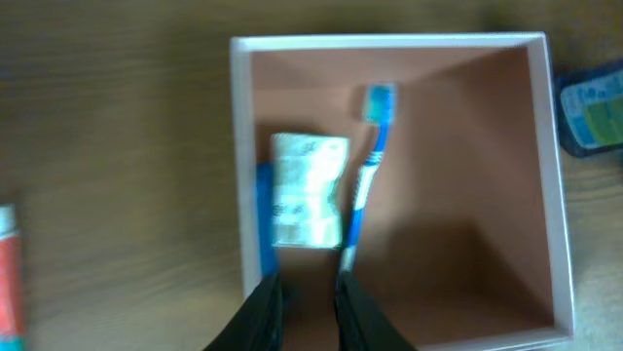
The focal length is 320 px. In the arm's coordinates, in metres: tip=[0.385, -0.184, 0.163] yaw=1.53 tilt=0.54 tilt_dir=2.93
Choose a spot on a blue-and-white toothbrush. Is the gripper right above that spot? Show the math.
Blue-and-white toothbrush: at (380, 100)
Where the gripper would land: (291, 236)
Gap right in the image ≈ 0.075 m
Gap up in the image ≈ 0.113 m
Image right, in the arm's axes = (cos(yaw), sin(yaw)) = (cos(1.53), sin(1.53)) = (0.041, 0.999)
Image up, in the arm's axes = (-sin(yaw), cos(yaw)) = (-0.999, 0.041)
Move = gap right * image right + gap up * image up = 0.075 * (0.041, 0.999) + 0.113 * (-0.999, 0.041) = (-0.110, 0.080) m
New position = tip + move = (0.385, -0.184) + (-0.110, 0.080) = (0.275, -0.104) m
Distance to move = sqrt((-0.110)^2 + 0.080^2) = 0.136 m
Lined up (within 0.02 m)? 0.136 >= 0.02, so no
